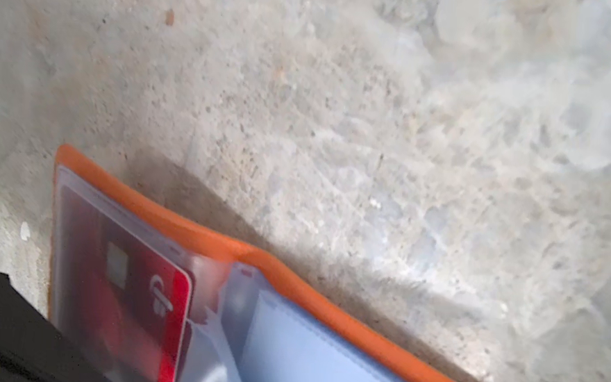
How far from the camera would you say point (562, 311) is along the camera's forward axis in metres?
0.080

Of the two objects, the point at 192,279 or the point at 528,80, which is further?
the point at 192,279

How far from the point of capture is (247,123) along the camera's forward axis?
0.125 meters

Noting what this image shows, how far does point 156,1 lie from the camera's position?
141mm

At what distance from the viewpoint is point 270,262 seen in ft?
0.389

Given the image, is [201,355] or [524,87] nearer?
[524,87]

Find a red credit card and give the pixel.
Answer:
[134,308]

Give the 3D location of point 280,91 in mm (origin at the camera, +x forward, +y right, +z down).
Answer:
(118, -5, -20)

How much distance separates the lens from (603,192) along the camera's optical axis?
3.01 inches

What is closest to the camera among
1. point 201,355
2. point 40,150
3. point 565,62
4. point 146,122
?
point 565,62

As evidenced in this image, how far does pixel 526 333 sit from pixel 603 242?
0.81 inches

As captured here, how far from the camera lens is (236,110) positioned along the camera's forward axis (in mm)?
126

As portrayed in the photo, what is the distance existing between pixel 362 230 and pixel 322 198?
0.012 meters

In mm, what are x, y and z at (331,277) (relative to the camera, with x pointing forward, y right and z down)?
(111, 6, 20)

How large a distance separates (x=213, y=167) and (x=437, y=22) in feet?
0.220

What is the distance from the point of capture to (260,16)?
4.72 inches

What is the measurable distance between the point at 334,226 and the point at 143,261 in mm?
56

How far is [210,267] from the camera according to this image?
12.2cm
